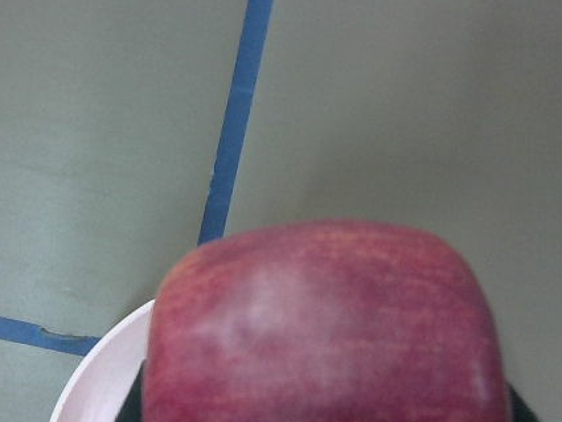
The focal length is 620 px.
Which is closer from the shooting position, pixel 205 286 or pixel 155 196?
pixel 205 286

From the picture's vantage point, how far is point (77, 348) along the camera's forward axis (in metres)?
0.265

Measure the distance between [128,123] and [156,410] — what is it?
16.6 cm

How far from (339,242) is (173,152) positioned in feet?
0.494

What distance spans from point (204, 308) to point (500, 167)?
0.609ft

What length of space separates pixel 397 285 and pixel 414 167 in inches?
6.06

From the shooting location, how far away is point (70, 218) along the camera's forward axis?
0.260 metres

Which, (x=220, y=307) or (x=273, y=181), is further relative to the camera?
(x=273, y=181)

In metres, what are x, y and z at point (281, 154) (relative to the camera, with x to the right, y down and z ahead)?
(0.000, -0.024, 0.259)

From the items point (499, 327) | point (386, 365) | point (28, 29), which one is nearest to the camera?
point (386, 365)

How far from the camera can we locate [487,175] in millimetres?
263

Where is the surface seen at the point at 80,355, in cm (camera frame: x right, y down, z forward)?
(-8.8, 6.3, 26.7)

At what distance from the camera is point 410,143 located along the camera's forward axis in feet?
0.854

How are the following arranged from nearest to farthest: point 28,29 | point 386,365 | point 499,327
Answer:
point 386,365 < point 28,29 < point 499,327

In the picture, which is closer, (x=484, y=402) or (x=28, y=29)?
(x=484, y=402)

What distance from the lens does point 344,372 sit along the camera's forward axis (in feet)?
0.346

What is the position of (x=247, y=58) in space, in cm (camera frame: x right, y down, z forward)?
(-1.3, -6.2, 25.4)

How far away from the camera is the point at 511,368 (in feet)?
0.898

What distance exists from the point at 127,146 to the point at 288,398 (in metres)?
0.176

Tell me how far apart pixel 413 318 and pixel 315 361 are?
0.020 metres

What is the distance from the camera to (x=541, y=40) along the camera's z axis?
0.844ft

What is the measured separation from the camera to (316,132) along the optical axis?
259mm

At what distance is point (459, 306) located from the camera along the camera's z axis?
0.384 feet
